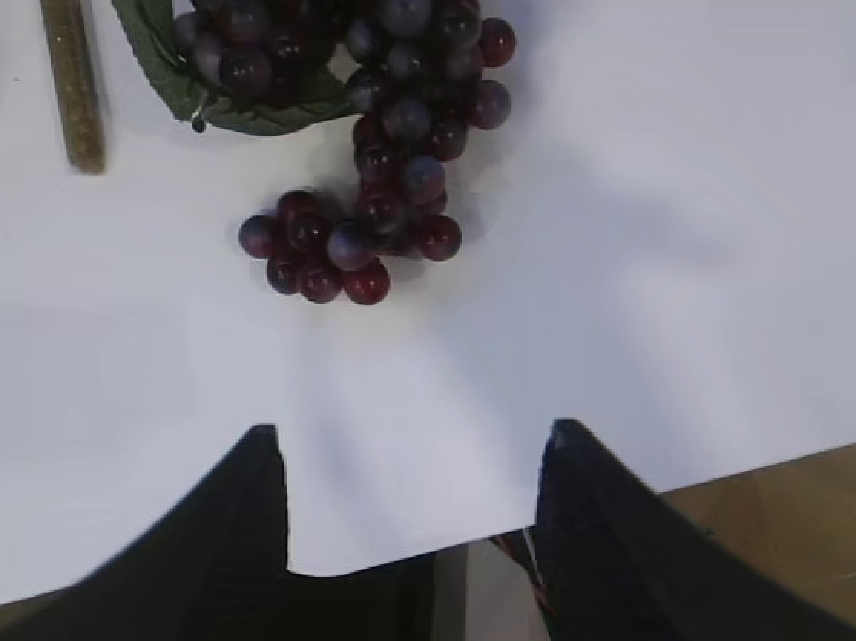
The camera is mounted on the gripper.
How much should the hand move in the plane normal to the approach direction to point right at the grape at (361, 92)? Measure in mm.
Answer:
left 14, up 21
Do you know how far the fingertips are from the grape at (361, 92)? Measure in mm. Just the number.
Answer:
196
